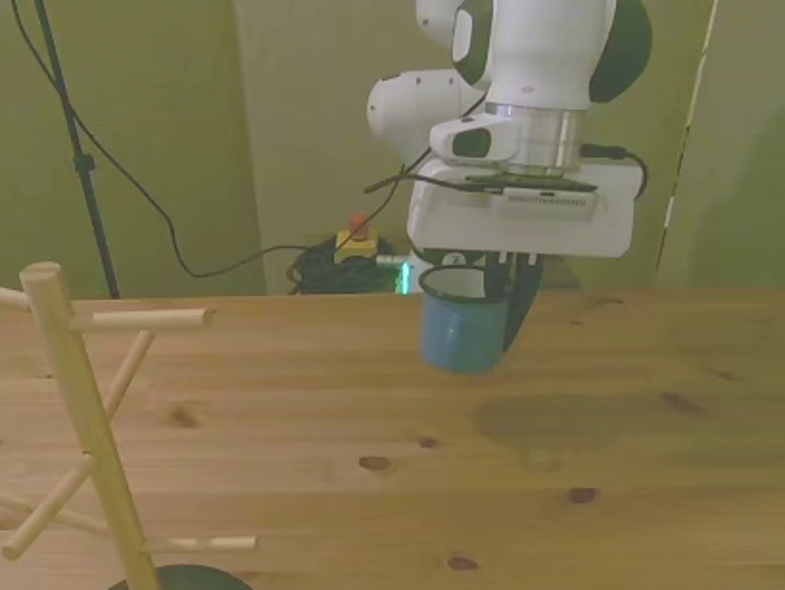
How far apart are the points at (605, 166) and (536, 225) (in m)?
0.079
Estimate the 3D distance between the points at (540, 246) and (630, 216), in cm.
8.1
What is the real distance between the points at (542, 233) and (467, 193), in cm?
7.7
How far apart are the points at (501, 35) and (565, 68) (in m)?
0.058
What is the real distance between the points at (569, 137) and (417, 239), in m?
0.149
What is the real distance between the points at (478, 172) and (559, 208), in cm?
8.3
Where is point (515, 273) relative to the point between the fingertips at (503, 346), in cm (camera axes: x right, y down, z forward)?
0.2, -6.6, -3.8
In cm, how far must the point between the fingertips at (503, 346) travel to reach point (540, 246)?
10.5
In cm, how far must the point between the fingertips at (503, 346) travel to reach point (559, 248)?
10.8
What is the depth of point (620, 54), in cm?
67.2
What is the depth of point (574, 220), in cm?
66.1
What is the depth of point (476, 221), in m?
0.659
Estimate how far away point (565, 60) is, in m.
0.590
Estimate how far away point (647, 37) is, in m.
0.677
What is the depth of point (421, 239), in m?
0.663
